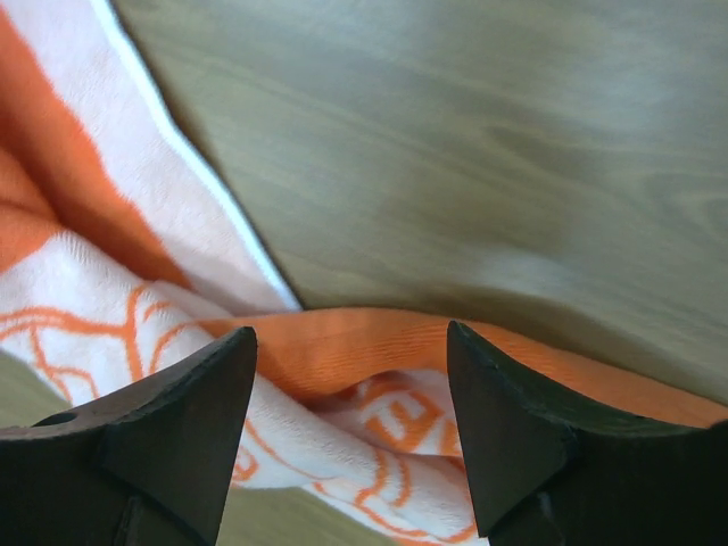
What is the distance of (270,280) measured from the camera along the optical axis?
22.5 centimetres

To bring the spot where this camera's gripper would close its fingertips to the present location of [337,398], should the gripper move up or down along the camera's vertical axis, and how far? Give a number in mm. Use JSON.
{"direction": "down", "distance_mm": 35}

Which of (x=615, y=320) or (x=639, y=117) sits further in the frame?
(x=615, y=320)

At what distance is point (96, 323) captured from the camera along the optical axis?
0.211 m

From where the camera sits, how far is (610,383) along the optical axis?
18.1 cm

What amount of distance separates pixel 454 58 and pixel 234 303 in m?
0.159

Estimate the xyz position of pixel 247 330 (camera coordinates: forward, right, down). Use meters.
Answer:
(0.140, -0.037, 0.017)

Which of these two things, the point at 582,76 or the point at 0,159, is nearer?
the point at 582,76

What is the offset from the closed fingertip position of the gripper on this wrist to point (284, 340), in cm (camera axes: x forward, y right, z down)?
(5.6, -3.2, 1.0)

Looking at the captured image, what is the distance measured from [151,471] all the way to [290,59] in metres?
0.157

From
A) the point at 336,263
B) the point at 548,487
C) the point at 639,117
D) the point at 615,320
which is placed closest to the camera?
the point at 548,487

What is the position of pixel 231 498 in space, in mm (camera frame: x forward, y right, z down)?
(317, -96, 158)

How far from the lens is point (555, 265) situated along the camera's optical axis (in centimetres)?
18.1

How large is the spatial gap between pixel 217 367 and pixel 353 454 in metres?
0.094

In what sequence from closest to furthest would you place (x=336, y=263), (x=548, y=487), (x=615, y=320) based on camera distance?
(x=548, y=487) → (x=615, y=320) → (x=336, y=263)

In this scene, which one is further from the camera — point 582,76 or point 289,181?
point 289,181

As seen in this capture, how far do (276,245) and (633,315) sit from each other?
158mm

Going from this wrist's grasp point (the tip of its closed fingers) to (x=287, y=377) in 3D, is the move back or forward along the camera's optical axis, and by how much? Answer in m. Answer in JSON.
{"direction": "forward", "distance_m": 0.050}

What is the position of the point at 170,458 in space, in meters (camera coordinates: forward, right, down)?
(0.085, -0.037, 0.035)

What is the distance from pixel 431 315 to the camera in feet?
0.662

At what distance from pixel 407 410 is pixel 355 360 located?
0.102ft

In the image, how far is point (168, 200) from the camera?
224mm

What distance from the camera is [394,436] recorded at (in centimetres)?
19.2

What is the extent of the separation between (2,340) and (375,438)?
200 mm

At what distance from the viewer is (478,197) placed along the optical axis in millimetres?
179

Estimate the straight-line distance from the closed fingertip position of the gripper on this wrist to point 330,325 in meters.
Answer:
0.057

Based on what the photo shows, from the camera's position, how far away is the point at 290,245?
0.705 feet
